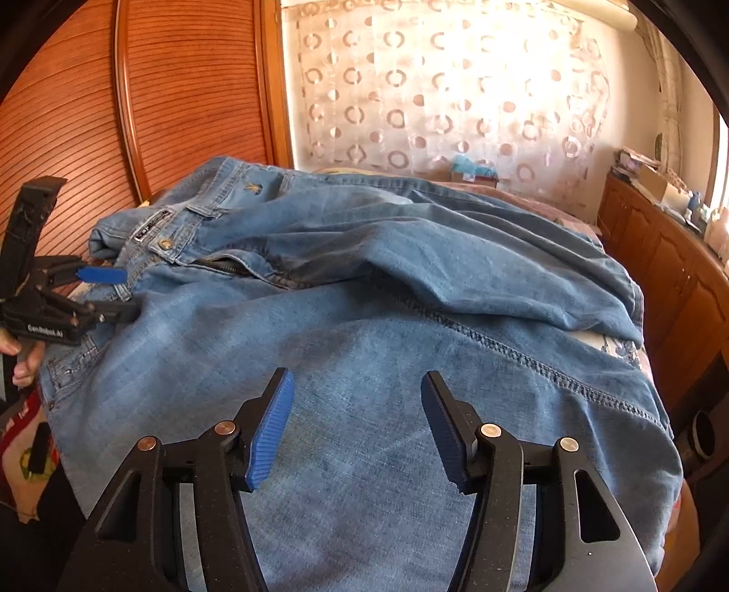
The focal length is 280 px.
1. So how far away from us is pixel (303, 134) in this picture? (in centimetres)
196.9 cm
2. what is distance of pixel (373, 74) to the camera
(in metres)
1.481 m
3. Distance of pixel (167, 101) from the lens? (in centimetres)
59.5 cm
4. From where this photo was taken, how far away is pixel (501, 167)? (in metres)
1.584 m
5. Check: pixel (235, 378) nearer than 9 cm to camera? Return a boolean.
False
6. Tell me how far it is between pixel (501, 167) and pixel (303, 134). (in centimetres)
154.6 cm
